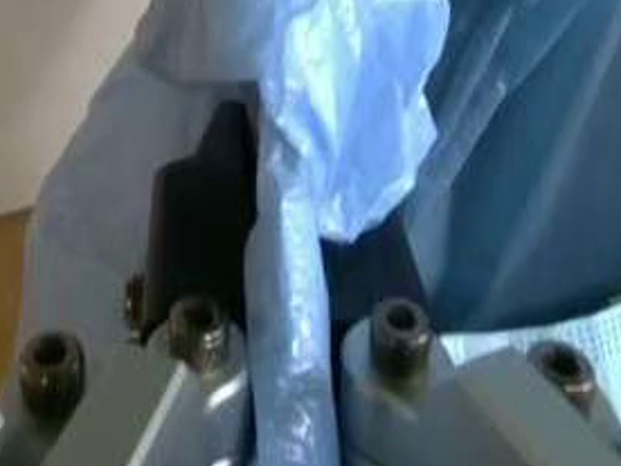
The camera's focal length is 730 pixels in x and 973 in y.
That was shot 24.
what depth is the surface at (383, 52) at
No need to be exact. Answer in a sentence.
The surface at (383, 52) appears at a camera distance of 5 in.
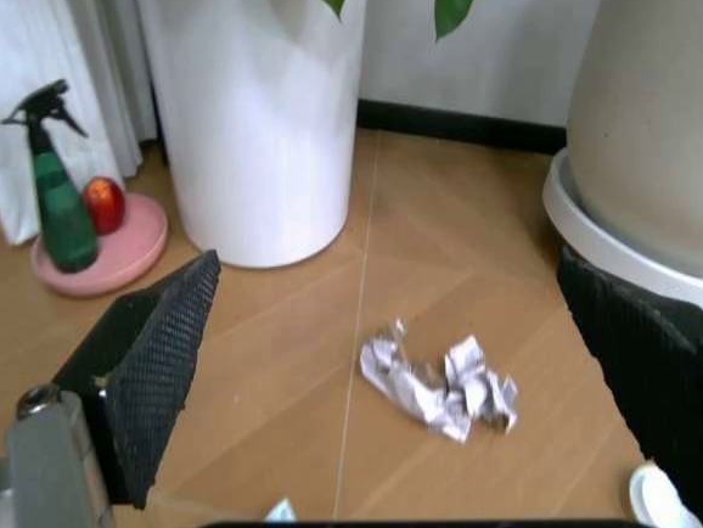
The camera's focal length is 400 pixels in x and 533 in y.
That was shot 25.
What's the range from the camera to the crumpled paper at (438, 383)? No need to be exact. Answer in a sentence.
The crumpled paper at (438, 383) has a depth from the camera of 23 in.
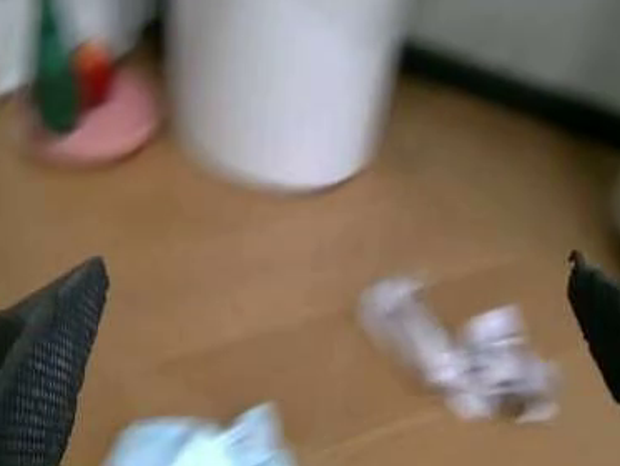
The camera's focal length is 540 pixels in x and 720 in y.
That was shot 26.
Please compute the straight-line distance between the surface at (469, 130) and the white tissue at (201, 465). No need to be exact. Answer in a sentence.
Between the surface at (469, 130) and the white tissue at (201, 465), the distance is 31 in.
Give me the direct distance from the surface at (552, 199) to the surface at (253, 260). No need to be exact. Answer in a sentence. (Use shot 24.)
The surface at (552, 199) and the surface at (253, 260) sit about 6 in from each other.
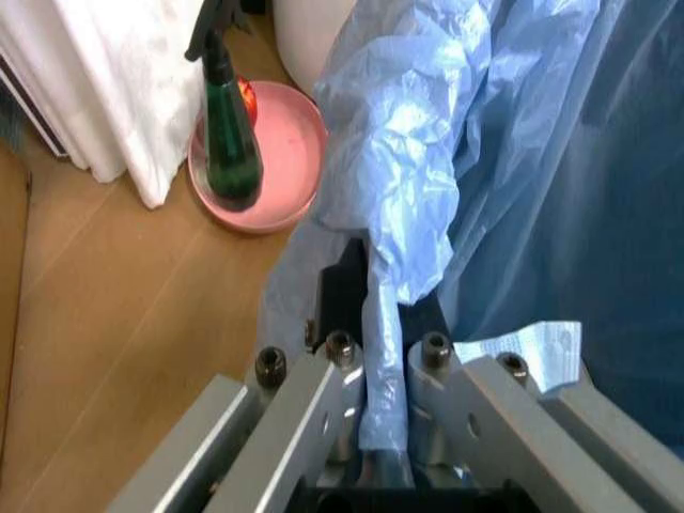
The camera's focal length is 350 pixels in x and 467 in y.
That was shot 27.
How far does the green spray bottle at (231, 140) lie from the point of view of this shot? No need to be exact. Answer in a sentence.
The camera sees the green spray bottle at (231, 140) at a depth of 17 in.
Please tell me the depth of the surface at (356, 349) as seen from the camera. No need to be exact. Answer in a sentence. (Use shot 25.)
The surface at (356, 349) lies at roughly 24 in from the camera.
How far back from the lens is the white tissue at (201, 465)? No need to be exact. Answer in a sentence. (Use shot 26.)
The camera is separated from the white tissue at (201, 465) by 19 in.
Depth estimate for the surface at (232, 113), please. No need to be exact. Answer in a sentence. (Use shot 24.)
The camera's distance to the surface at (232, 113) comes out to 5 in.
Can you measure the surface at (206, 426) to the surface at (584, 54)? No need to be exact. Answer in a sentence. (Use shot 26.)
The direct distance between the surface at (206, 426) and the surface at (584, 54) works out to 38 in.
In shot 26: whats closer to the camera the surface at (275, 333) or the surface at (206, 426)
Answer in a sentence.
In the depth comparison of the surface at (275, 333) and the surface at (206, 426), the closer one is the surface at (206, 426).
